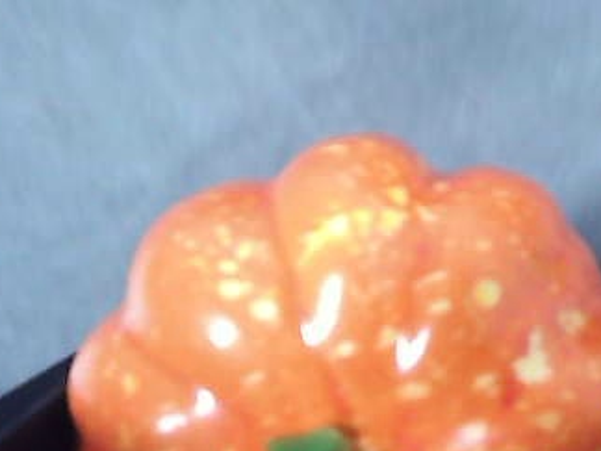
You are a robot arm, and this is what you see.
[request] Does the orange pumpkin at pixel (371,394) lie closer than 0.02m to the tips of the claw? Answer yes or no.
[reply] No.
